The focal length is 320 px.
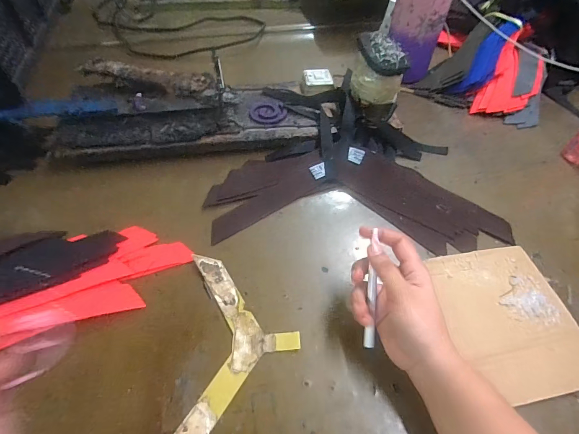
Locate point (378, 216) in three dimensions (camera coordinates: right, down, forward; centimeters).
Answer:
(12.0, -0.1, 43.5)

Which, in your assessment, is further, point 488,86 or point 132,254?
point 488,86

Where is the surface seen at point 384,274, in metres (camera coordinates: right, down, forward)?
(0.086, 0.052, 0.291)

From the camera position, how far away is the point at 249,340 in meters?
0.334

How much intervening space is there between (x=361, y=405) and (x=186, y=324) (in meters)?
0.195

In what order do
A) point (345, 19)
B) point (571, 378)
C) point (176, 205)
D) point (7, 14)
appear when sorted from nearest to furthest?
point (571, 378) → point (176, 205) → point (7, 14) → point (345, 19)

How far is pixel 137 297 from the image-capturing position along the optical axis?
35.7 cm

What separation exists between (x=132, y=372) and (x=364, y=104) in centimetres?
47.3

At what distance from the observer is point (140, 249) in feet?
1.293

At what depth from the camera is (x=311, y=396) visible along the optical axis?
30.6cm

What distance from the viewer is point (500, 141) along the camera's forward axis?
539 millimetres

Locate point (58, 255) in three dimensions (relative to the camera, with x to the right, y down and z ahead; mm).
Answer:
(-266, 44, 370)

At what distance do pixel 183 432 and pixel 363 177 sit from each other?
36.2 centimetres

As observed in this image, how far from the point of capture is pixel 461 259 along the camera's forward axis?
39.4 cm

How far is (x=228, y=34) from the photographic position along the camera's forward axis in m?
0.751

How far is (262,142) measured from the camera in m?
0.489

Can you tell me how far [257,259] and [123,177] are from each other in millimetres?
241

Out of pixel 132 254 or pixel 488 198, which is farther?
pixel 488 198

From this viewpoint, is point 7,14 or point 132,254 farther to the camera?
point 7,14

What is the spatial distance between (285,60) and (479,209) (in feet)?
1.665

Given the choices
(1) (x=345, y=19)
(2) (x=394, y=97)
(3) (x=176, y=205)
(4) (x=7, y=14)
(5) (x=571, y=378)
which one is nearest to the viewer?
(5) (x=571, y=378)

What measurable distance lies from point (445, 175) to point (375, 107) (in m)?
0.151

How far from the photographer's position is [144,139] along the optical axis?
47.6cm
